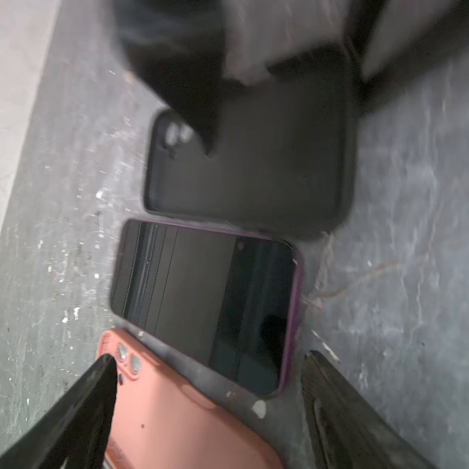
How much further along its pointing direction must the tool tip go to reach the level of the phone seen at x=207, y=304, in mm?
Approximately 59 millimetres.
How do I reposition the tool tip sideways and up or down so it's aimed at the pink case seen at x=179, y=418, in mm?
16 millimetres to the left and 79 millimetres down, roughly.
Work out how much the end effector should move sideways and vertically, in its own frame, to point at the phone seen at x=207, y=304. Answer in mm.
Aligning the claw with the phone seen at x=207, y=304 in the end effector's frame takes 1 millimetre to the right and 24 millimetres down.
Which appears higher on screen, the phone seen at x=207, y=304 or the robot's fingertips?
In the image, the phone seen at x=207, y=304 appears higher than the robot's fingertips.
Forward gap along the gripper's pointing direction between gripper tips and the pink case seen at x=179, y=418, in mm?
Approx. 29 millimetres.
